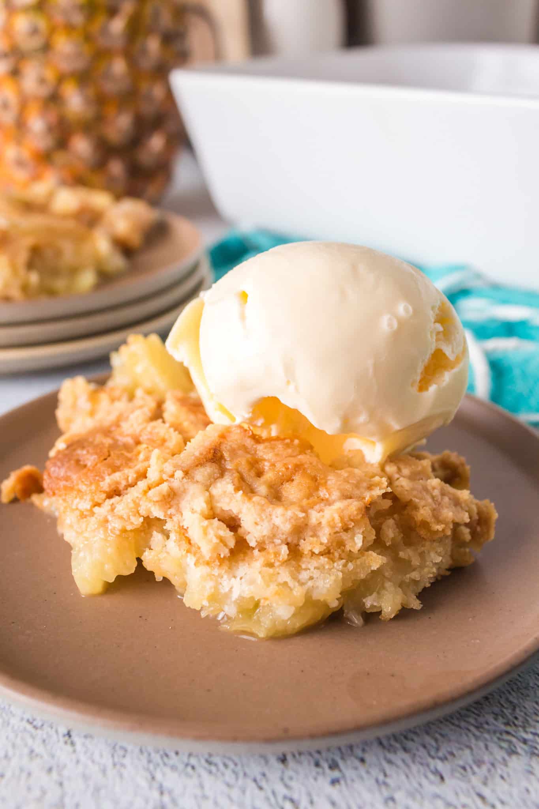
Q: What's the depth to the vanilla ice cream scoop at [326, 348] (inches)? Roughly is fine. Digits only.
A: 10
